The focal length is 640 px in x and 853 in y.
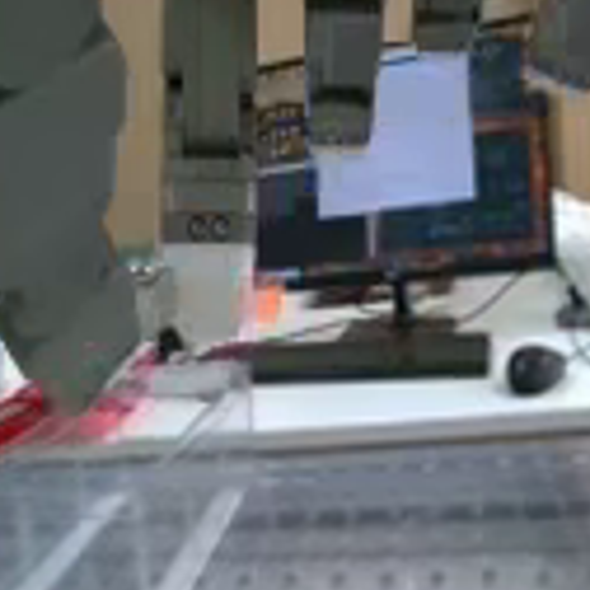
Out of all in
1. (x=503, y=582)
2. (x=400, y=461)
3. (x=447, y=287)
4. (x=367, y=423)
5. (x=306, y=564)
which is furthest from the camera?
(x=447, y=287)

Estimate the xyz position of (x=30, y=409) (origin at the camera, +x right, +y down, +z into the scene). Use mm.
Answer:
(-377, 123, 927)

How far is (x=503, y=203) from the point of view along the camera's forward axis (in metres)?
1.047

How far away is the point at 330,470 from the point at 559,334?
2.258ft

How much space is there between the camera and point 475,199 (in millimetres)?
1061

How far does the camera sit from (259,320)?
1147 millimetres

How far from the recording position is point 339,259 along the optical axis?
1133mm

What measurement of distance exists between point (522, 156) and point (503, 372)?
316 mm

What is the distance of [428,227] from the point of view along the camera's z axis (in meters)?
1.085

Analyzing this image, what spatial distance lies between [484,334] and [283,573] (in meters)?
0.718

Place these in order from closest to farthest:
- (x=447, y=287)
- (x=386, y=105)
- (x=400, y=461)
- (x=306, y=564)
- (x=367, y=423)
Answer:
(x=306, y=564) < (x=400, y=461) < (x=367, y=423) < (x=386, y=105) < (x=447, y=287)

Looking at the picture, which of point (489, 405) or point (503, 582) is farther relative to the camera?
point (489, 405)

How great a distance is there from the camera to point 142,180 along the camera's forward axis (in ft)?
9.713

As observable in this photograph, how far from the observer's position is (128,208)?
2.978 m

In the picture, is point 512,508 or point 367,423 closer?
point 512,508

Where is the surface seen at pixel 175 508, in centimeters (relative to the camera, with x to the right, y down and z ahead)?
(-6.7, 9.0, 36.5)

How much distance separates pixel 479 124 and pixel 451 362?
34.9cm

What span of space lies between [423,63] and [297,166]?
0.854 feet

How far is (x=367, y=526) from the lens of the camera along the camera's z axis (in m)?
0.372

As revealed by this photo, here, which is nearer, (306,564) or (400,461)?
(306,564)

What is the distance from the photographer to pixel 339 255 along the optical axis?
1133 millimetres

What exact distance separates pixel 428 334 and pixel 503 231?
0.178m

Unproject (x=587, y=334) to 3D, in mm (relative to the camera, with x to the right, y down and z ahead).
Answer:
(458, 47, 992)
